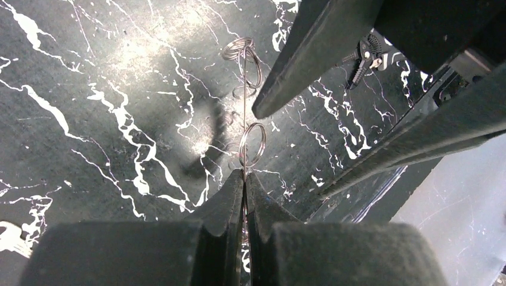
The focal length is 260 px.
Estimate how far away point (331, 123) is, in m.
0.339
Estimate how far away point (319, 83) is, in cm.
32.3
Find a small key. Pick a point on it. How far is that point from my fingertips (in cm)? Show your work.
Where the fingertips would meet: at (244, 176), depth ≈ 14.9 cm
Small key: at (13, 243), depth ≈ 22.5 cm
Ahead = object depth - fingertip depth = 22.5 - 14.9 = 7.6 cm
Right of the fingertips ≈ -20.5 cm
Down from the fingertips ≈ 6.9 cm
Straight-line distance = sqrt(ahead^2 + right^2 + down^2) = sqrt(7.6^2 + (-20.5)^2 + 6.9^2) = 22.9 cm
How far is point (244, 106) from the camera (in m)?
0.286
